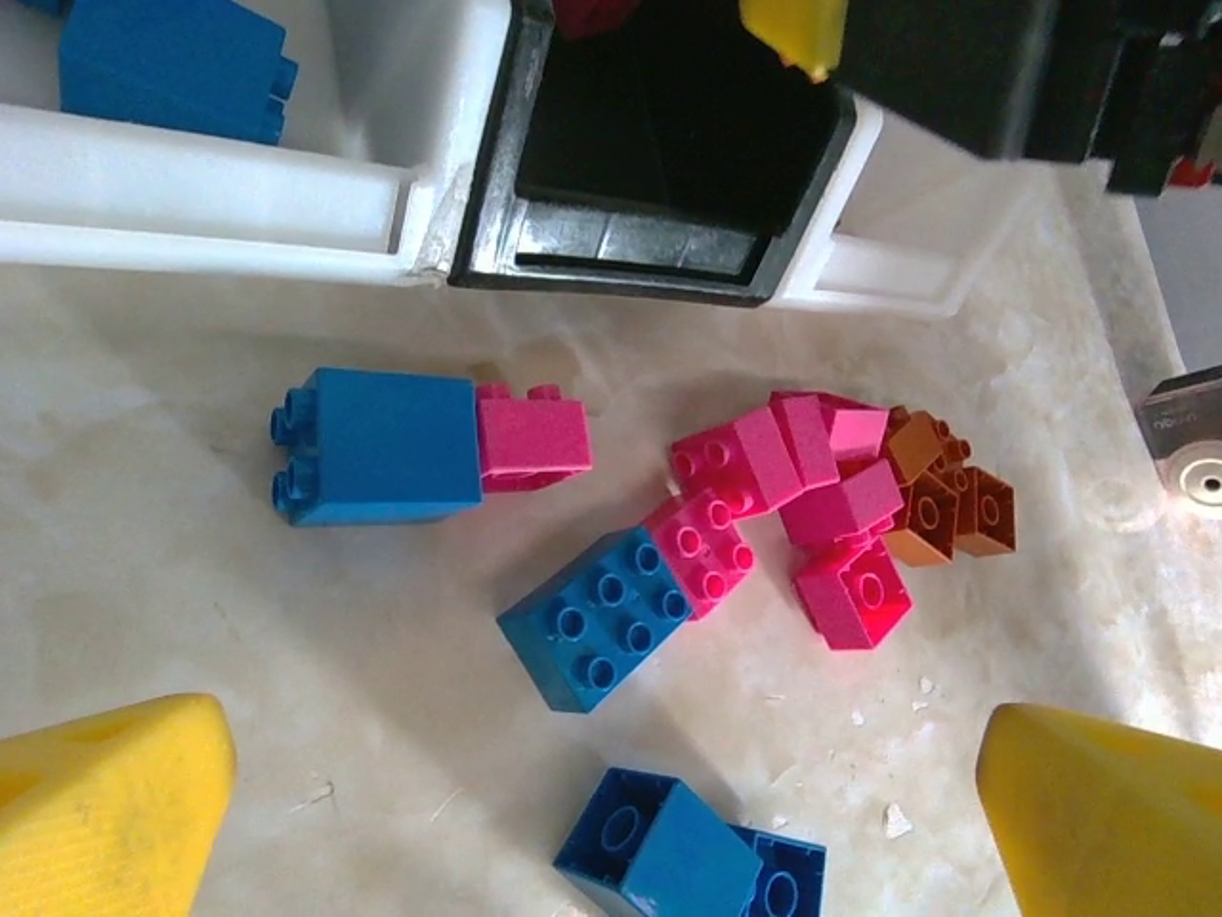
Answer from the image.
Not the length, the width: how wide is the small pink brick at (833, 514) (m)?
0.021

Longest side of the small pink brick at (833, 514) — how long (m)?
0.043

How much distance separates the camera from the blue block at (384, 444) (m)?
0.172

